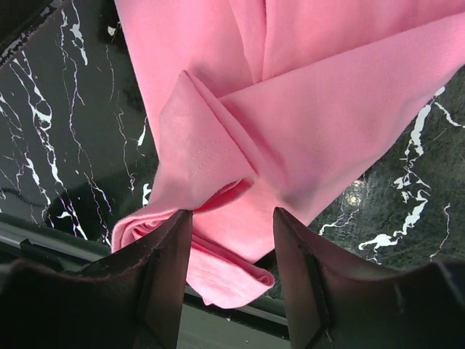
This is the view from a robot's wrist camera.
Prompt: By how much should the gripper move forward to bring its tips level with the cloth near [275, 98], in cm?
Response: Roughly 4.0 cm.

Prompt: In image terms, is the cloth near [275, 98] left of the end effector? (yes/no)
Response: no

